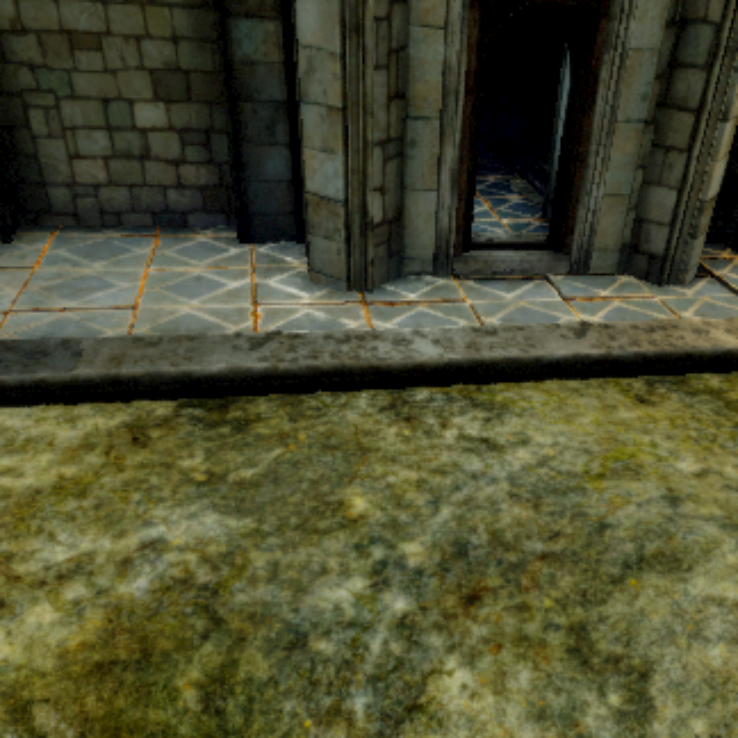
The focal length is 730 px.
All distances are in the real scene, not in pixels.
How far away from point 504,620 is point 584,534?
2.68 feet

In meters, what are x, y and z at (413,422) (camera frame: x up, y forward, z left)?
(-0.47, 5.94, -0.38)

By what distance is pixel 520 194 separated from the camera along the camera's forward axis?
38.8 ft

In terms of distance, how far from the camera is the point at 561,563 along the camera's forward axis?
425cm

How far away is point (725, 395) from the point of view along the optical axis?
6414 mm

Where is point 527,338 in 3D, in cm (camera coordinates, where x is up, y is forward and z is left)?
(25, 690, -152)

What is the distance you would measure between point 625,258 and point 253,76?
4.58 meters

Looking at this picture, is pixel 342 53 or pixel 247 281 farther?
pixel 247 281

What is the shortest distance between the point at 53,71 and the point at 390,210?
13.3 feet

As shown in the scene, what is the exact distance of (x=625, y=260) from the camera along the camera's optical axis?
8.78 meters

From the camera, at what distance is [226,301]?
783 cm

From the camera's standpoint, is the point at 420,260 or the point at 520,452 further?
the point at 420,260

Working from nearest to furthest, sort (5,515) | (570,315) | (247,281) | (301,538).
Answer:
(301,538) < (5,515) < (570,315) < (247,281)

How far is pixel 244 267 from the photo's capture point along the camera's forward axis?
8685 mm

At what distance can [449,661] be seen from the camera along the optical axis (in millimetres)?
3840

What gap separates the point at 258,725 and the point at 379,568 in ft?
3.86

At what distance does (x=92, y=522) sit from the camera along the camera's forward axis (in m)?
4.98

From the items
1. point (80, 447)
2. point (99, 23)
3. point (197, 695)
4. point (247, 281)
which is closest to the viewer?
point (197, 695)

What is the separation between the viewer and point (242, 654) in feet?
13.2

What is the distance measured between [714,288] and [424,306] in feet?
11.8

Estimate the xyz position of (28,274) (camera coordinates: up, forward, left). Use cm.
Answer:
(85, 834, 342)

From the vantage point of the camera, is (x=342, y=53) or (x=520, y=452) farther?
(x=342, y=53)

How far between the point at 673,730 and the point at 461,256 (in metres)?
6.09
